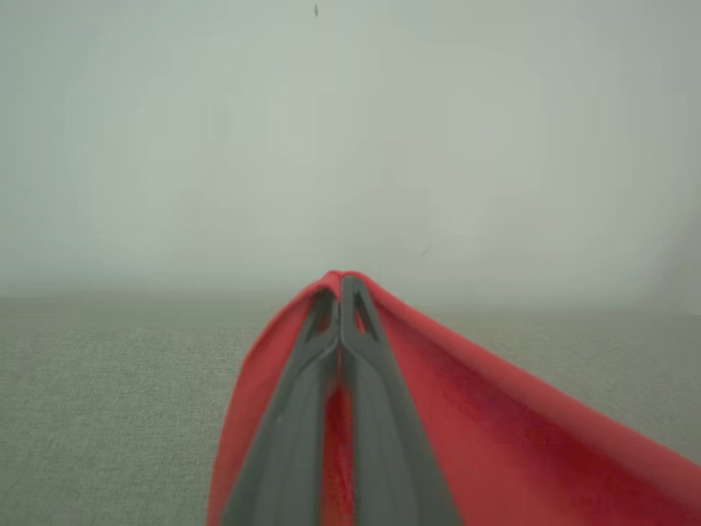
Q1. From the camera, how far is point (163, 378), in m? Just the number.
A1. 0.237

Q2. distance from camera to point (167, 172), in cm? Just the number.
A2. 39.0

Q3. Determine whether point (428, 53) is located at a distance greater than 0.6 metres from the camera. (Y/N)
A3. N

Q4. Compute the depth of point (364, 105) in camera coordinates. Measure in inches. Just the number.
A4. 15.2

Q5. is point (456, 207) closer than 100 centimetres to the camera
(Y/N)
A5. Y

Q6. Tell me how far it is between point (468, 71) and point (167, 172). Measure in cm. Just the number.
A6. 34.6

